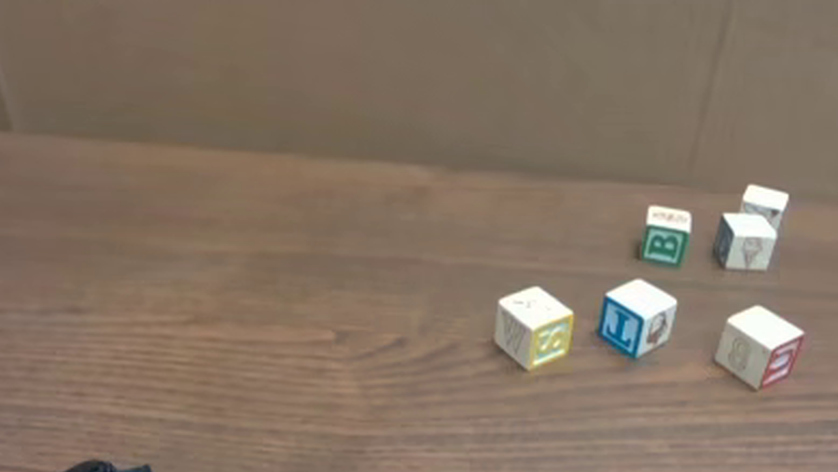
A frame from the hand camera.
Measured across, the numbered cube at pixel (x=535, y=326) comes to 41 mm.
